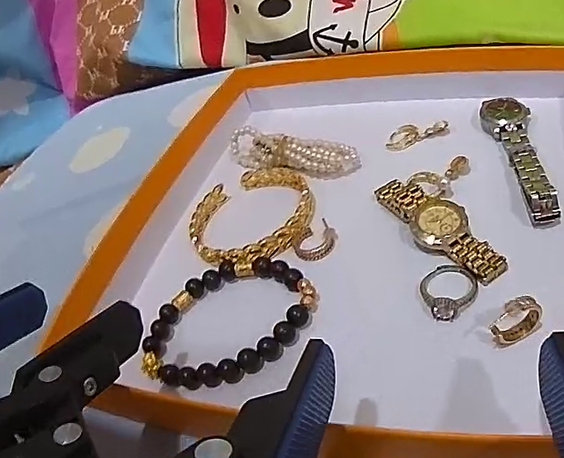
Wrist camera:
**Question:** What's the as-the-crow-flies distance from point (376, 185) to point (70, 355)?
[A] 15.1 cm
[B] 10.3 cm
**Answer:** A

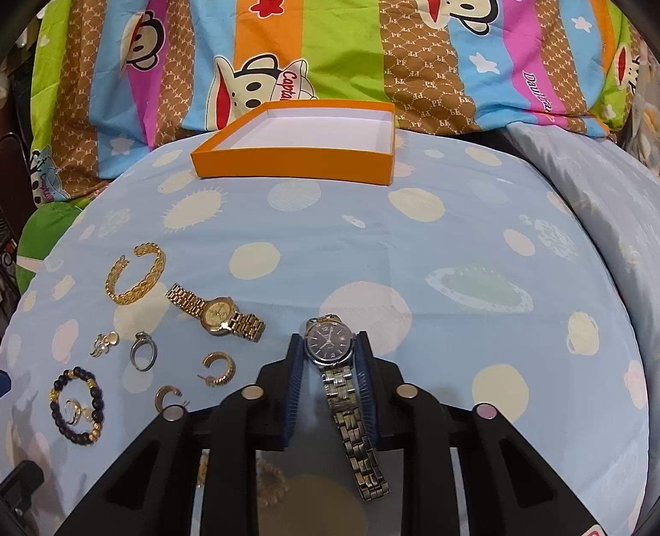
**Question:** What's the as-the-crow-flies distance from point (476, 378) to point (421, 310)?
[A] 2.5 cm
[B] 9.7 cm
[C] 4.9 cm
**Answer:** C

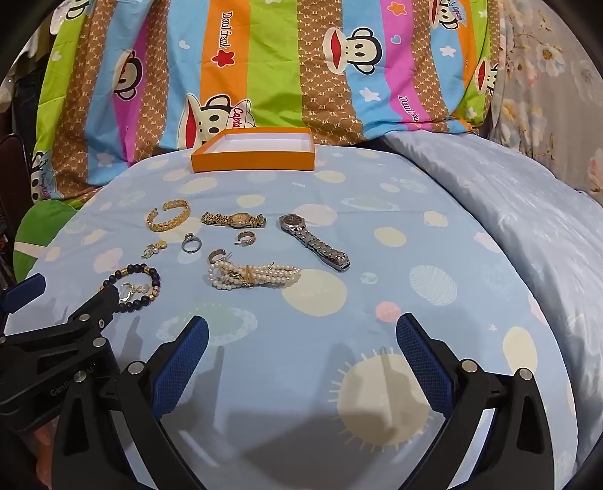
**Question:** What's the as-the-crow-flies distance from point (270, 217) to point (387, 95)?
[A] 61.3 cm
[B] 176.7 cm
[C] 36.1 cm
[D] 104.1 cm
**Answer:** A

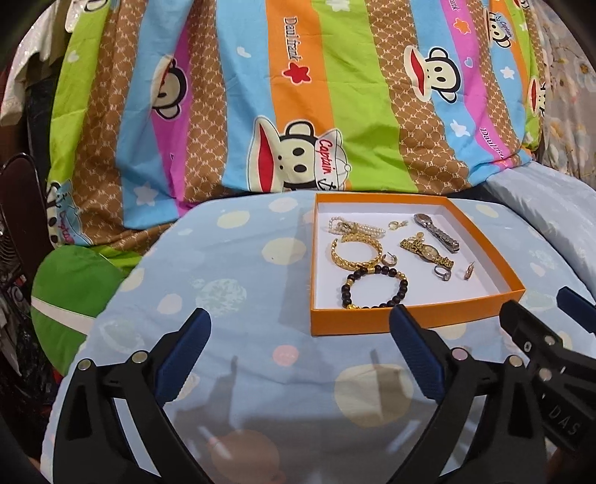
**Question:** What's the as-the-crow-flies distance from point (176, 250) to point (478, 205)?
[A] 76.8 cm
[B] 52.3 cm
[C] 35.6 cm
[D] 24.3 cm
**Answer:** B

